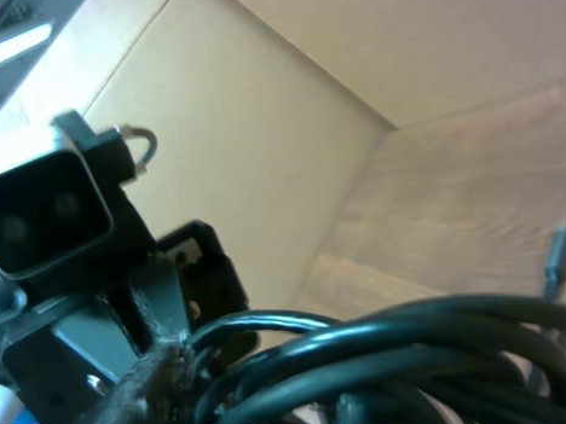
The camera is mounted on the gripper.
Operator: Along the viewing direction, how far away is point (x=283, y=71)? Tell me briefly.
Robot: Estimated at 102.0 centimetres.
Operator: What is the depth value of point (x=403, y=112)? Tell me briefly.
Robot: That's 95.9 centimetres.
Operator: dist point (x=260, y=158) to point (x=283, y=71)? Tell me briefly.
Robot: Estimated: 23.5 centimetres.
